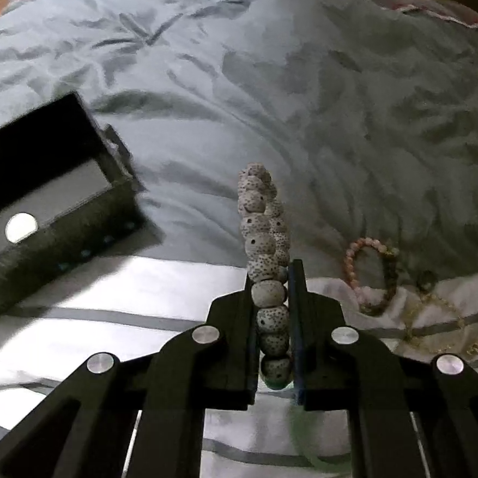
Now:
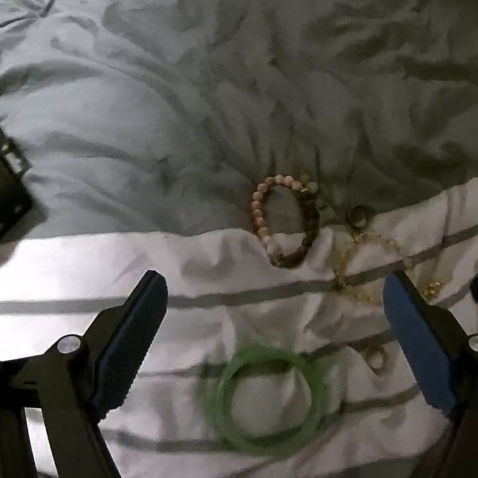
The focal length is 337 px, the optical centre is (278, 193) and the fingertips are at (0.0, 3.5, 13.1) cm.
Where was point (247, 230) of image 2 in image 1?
[344, 280]
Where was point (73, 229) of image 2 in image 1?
[191, 256]
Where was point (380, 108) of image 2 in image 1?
[450, 188]
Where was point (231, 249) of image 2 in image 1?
[331, 295]
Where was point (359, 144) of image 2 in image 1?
[434, 219]
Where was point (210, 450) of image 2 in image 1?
[288, 464]
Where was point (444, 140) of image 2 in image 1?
out of view
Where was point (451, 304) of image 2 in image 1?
out of view
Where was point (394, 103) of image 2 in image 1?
[462, 185]
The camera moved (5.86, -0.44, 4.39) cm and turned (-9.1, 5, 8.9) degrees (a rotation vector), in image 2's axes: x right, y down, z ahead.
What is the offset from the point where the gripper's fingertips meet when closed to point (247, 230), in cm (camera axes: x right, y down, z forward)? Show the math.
In image 1: (344, 280)
Lens distortion: small
With the camera's turn undone = (344, 280) rotated by (9.1, -5, -8.9) degrees = (321, 216)
Parallax in x = 321 - 247 = 74 px
Pixels from centre = 321 - 278 = 43 px
Depth = (focal length · move right - pixels from centre · move ahead) / parallax = (337 · 5.86 - 43 · 4.39) / 74 = (1974.82 - 188.77) / 74 = 1786.05 / 74 = 24.1 cm
Right of the camera = (x - centre x) · depth / focal length = (247 - 278) · 24.1 / 337 = -2.2 cm
Down from the camera = (y - centre y) · depth / focal length = (230 - 193) · 24.1 / 337 = 2.6 cm
Offset = (right, down, depth) - fingertips = (-2.2, 2.6, 24.1) - (0.0, 3.5, 13.1) = (-2.2, -0.9, 11.0) cm
Would closing now pinch that exact spot? no
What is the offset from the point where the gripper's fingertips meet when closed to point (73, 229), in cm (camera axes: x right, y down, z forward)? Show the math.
In image 1: (191, 256)
Lens distortion: too large to triangulate
Estimated depth ≈ 20.1 cm
Right of the camera ≈ -14.2 cm
Down from the camera ≈ 2.5 cm
Offset = (right, down, depth) - fingertips = (-14.2, 2.5, 20.1) - (0.0, 3.5, 13.1) = (-14.2, -1.0, 7.0) cm
Would closing now pinch that exact spot? no
